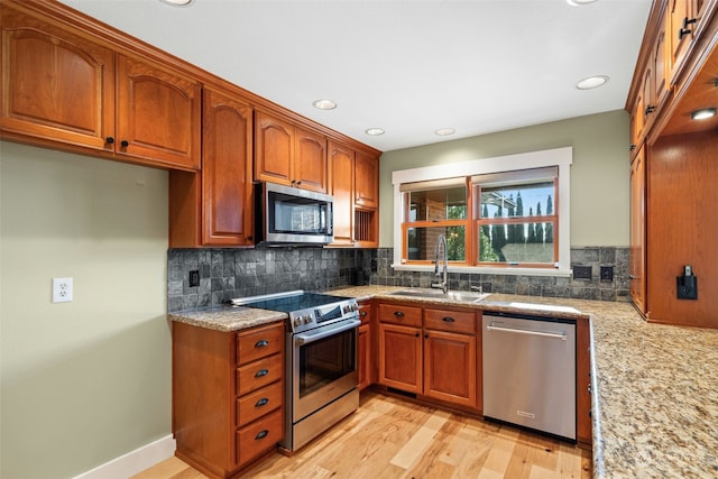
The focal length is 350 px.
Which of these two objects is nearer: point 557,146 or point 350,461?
point 350,461

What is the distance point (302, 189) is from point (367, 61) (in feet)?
3.87

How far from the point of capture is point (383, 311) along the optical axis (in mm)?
3072

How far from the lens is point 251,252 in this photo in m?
2.80

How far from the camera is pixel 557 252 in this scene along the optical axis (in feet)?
9.73

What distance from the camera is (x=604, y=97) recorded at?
2441mm

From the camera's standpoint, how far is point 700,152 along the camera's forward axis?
71.7 inches

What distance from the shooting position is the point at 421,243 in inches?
148

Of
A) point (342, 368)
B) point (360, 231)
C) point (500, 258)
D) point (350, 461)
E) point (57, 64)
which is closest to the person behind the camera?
point (57, 64)

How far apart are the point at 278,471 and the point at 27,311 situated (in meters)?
1.56

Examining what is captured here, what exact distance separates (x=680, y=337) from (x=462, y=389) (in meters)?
1.45

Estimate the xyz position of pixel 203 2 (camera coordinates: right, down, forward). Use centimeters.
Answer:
(-66, -101, 150)

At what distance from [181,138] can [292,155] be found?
910 mm

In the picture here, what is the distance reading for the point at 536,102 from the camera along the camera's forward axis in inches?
100

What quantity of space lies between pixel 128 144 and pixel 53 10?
592 mm

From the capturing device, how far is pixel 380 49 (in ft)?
6.07

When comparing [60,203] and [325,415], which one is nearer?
[60,203]

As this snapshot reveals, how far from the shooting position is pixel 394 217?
379cm

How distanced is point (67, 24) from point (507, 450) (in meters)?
3.32

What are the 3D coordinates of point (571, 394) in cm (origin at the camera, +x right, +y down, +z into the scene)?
(139, 101, 229)

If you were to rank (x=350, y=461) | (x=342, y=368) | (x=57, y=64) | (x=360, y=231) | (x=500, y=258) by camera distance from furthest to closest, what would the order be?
(x=360, y=231) → (x=500, y=258) → (x=342, y=368) → (x=350, y=461) → (x=57, y=64)

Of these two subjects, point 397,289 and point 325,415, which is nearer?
point 325,415

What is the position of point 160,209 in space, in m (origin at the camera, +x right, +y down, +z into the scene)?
(-1.26, -0.19, 2.22)
